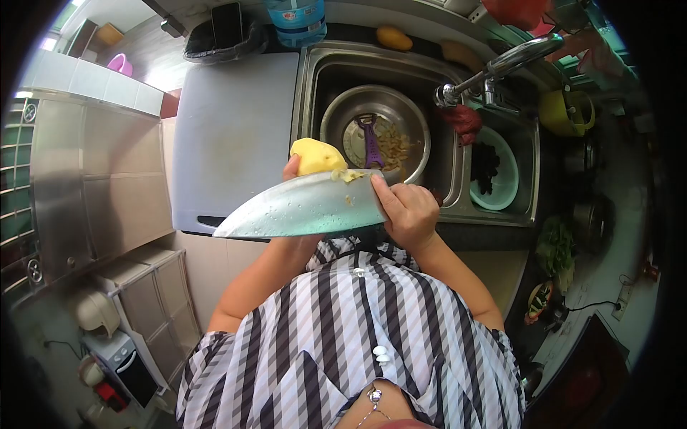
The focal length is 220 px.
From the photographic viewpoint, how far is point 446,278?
31.2 cm

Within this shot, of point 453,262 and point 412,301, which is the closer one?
point 412,301

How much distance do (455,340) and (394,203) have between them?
0.184m

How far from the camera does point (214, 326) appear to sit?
0.893ft

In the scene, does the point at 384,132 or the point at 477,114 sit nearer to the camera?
the point at 477,114

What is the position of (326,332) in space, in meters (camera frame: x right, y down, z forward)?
(-0.004, 0.105, 0.179)

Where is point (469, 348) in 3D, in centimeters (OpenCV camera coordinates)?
(14.2, 13.5, 16.0)

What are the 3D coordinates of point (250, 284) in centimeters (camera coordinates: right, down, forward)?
(-11.8, 10.0, 29.8)

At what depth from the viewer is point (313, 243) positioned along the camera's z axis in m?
0.310

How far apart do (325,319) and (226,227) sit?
0.418 feet

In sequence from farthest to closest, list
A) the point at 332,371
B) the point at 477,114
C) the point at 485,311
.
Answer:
1. the point at 477,114
2. the point at 485,311
3. the point at 332,371

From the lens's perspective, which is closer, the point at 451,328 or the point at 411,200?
the point at 451,328

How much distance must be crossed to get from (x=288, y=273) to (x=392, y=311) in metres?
0.156

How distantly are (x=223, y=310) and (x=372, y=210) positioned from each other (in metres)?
0.278

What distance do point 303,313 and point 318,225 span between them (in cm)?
9.4

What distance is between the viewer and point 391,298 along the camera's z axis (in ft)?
0.699

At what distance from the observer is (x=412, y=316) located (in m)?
0.193

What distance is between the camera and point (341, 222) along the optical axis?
0.832ft

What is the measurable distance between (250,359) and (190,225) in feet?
1.416

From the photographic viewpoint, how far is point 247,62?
40.5 cm

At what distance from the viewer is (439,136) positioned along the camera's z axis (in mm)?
603

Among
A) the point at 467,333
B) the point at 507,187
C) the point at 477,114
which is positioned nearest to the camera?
the point at 467,333

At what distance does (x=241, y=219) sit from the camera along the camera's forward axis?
20.3 cm
